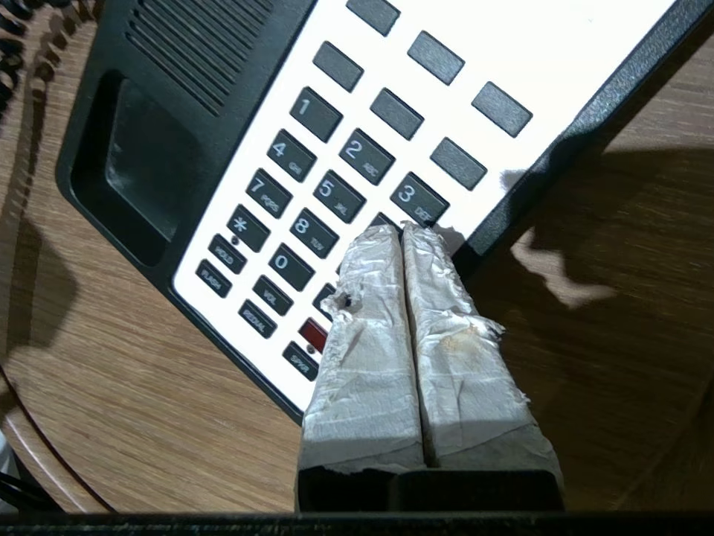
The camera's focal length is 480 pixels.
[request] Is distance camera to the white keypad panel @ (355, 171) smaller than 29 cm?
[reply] Yes.
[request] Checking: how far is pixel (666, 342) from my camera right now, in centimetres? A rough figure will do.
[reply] 15 cm.
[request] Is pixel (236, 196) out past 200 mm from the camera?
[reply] No.
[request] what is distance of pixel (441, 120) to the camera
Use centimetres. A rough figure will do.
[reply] 12 cm.
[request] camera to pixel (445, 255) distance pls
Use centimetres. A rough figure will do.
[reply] 11 cm.
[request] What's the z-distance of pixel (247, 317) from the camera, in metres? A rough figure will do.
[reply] 0.17 m.
